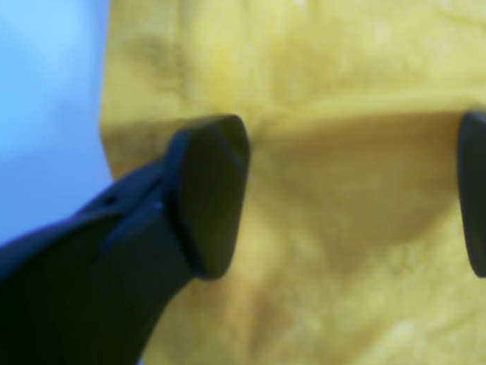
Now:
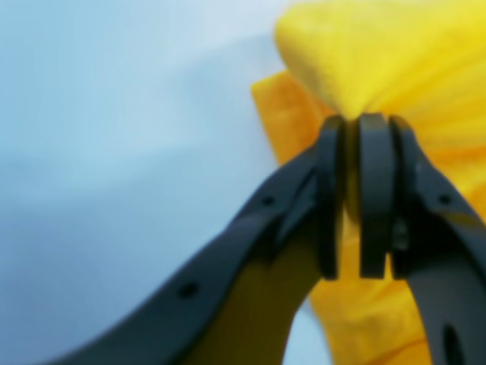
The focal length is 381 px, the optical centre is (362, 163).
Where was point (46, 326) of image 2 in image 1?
out of view
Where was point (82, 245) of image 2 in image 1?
out of view
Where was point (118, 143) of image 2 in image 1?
out of view
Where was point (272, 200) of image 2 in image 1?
on the gripper
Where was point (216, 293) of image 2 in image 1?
on the gripper
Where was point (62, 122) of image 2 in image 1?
out of view
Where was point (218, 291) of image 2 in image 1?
on the gripper
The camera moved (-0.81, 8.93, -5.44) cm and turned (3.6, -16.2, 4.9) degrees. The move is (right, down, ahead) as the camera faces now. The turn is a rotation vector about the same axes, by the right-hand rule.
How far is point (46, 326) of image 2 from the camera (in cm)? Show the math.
In image 1: out of view, so can't triangulate
Depth by eye ≈ 26.5 cm
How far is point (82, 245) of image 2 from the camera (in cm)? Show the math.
In image 1: out of view, so can't triangulate
Depth by eye ≈ 25.1 cm
